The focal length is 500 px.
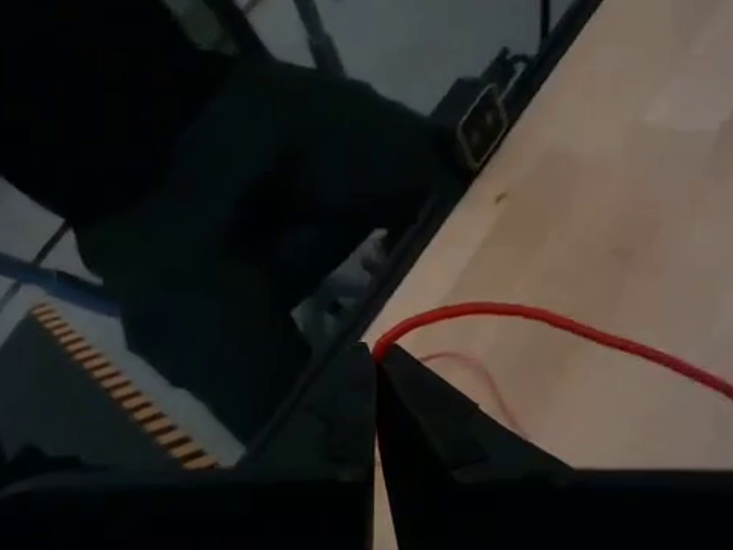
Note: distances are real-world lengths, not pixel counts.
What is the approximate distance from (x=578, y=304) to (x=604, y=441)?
76mm

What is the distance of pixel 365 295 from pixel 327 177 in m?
0.12

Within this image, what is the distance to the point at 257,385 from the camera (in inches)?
13.70

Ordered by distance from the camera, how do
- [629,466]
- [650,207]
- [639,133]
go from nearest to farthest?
[629,466]
[650,207]
[639,133]

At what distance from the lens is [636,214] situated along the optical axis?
12.14 inches

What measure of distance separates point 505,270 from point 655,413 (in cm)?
11.1

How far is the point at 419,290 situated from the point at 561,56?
0.21 m

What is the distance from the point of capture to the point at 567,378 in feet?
0.91

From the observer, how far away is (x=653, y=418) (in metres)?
0.26

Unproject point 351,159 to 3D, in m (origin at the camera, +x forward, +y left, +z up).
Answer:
(0.413, 0.013, 0.095)

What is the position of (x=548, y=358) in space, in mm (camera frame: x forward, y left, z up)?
(287, -101, -46)

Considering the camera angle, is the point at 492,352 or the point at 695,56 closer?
the point at 492,352

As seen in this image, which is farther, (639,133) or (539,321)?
(639,133)

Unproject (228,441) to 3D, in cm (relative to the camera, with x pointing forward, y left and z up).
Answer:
(33.7, 9.5, -11.4)

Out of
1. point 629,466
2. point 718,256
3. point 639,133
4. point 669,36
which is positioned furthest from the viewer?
point 669,36

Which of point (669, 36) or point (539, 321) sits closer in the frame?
point (539, 321)

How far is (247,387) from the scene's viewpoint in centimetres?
35.0

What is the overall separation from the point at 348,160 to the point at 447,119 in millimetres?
105

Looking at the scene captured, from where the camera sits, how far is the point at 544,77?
1.263 ft

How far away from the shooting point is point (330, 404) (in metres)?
0.07

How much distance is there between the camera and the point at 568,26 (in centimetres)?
40.1

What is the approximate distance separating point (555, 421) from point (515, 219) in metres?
0.13

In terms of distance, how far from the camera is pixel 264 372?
0.35 metres
